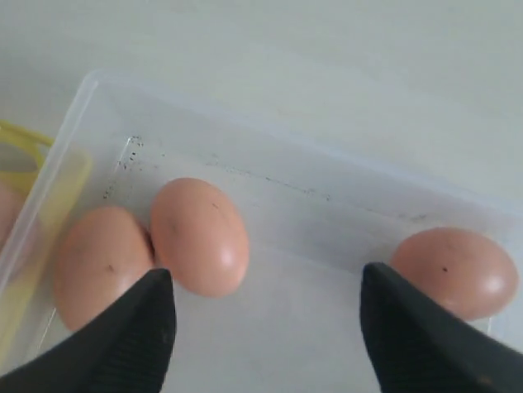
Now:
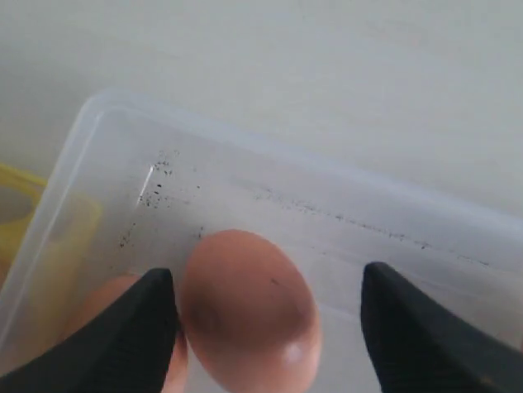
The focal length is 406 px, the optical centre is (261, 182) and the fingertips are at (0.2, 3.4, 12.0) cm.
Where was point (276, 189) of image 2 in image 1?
[222, 157]
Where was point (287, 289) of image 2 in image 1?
[225, 212]
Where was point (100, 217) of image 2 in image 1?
[90, 170]
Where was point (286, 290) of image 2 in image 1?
[224, 213]
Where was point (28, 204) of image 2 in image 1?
[33, 158]
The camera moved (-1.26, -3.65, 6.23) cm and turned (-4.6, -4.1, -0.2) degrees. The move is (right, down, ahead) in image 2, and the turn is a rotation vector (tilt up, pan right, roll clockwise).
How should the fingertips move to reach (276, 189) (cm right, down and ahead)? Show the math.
Match in image 1: (222, 157)
Lens distortion: small
With the camera's turn undone = (222, 157) rotated by (4.6, 4.1, 0.2) degrees = (251, 124)
Shift in y = 124 − 189 = -65 px
Pixels from centre = 124 − 182 = -58 px
Depth = (focal length × move down − pixels from centre × move ahead) ÷ shift = (406 × (-3.65) − (-58) × 6.23) ÷ (-65) = (-1481.9 − (-361.34)) ÷ (-65) = -1120.56 ÷ (-65) = 17.2 cm
Right of the camera = (x − centre x) × depth ÷ focal length = (276 − 261) × 17.2 ÷ 406 = 0.6 cm
Down from the camera = (y − centre y) × depth ÷ focal length = (189 − 182) × 17.2 ÷ 406 = 0.3 cm
Offset = (right, down, depth) − fingertips = (0.6, 0.3, 17.2) − (0.2, 3.4, 12.0) = (0.4, -3.1, 5.2) cm
Would closing now pinch that exact spot? no
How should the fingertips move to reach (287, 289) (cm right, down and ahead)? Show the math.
Match in image 1: (225, 212)
Lens distortion: small
With the camera's turn undone = (225, 212) rotated by (4.6, 4.1, 0.2) degrees = (254, 179)
Shift in y = 179 − 289 = -110 px
Pixels from centre = 179 − 182 = -3 px
Depth = (focal length × move down − pixels from centre × move ahead) ÷ shift = (406 × (-3.65) − (-3) × 6.23) ÷ (-110) = (-1481.9 − (-18.69)) ÷ (-110) = -1463.21 ÷ (-110) = 13.3 cm
Right of the camera = (x − centre x) × depth ÷ focal length = (287 − 261) × 13.3 ÷ 406 = 0.9 cm
Down from the camera = (y − centre y) × depth ÷ focal length = (289 − 182) × 13.3 ÷ 406 = 3.5 cm
Offset = (right, down, depth) − fingertips = (0.9, 3.5, 13.3) − (0.2, 3.4, 12.0) = (0.7, 0.1, 1.3) cm
Would closing now pinch that exact spot? maybe
